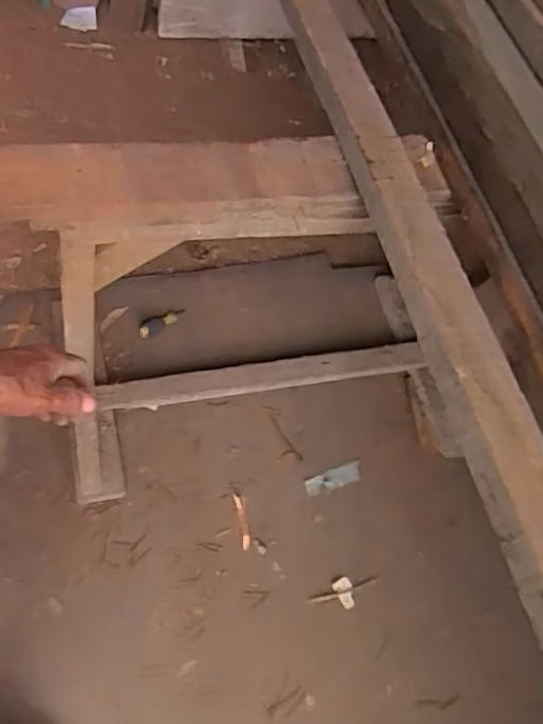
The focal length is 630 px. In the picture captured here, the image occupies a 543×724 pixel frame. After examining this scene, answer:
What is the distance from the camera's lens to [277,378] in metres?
1.437

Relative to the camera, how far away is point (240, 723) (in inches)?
45.94

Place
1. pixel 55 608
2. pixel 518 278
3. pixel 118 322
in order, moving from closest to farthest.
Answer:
pixel 518 278, pixel 55 608, pixel 118 322

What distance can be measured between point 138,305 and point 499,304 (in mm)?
770

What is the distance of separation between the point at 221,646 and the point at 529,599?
2.563 ft

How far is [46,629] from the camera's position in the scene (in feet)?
3.775

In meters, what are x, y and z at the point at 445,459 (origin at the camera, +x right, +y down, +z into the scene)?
(0.366, 0.207, 1.499)

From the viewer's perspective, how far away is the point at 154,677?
45.59 inches

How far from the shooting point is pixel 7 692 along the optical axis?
1.072 meters

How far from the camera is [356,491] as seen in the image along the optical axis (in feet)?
4.659

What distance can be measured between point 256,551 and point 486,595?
1.511 ft

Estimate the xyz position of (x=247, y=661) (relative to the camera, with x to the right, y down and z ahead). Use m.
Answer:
(-0.056, 0.549, 1.212)

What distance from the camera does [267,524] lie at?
134.7cm

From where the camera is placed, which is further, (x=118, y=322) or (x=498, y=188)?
(x=118, y=322)

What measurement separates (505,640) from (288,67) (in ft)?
5.420

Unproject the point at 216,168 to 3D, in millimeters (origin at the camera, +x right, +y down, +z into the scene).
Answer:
(-73, -243, 769)

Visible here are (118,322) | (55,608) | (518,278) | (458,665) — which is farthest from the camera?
(118,322)

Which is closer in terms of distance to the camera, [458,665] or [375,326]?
[458,665]

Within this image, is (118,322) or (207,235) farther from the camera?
(118,322)

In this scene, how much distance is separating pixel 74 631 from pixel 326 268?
1018 millimetres

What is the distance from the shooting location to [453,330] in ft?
2.264

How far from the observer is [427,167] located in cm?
86.7

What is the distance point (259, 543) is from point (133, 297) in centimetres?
62.1
